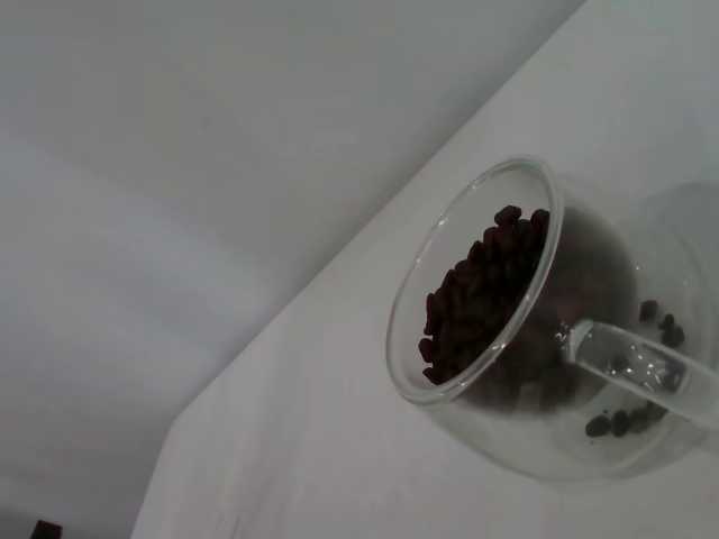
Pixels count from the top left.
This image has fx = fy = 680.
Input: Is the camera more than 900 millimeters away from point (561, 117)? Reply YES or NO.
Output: NO
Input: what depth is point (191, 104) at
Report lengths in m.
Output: approximately 0.525 meters
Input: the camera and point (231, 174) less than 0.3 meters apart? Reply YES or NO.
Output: NO
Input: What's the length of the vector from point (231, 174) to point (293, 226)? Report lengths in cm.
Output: approximately 7.5 centimeters
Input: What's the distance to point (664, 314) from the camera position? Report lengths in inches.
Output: approximately 9.2 inches
